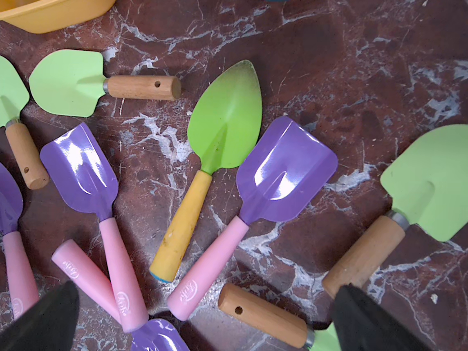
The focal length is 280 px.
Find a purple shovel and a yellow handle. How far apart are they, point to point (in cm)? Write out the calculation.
Purple shovel: pixel (287, 167), depth ~ 26.1 cm
Yellow handle: pixel (164, 266), depth ~ 25.3 cm
Difference across the image ~ 14.2 cm
Depth difference = 26.1 - 25.3 = 0.8 cm
Straight-line distance = sqrt(difference across the image**2 + depth difference**2) = sqrt(14.2**2 + 0.8**2) = 14.2 cm
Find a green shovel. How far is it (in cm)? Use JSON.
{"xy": [440, 181], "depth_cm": 24.7}
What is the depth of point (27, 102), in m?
0.339
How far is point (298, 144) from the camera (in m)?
0.257
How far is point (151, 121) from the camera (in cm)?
30.7
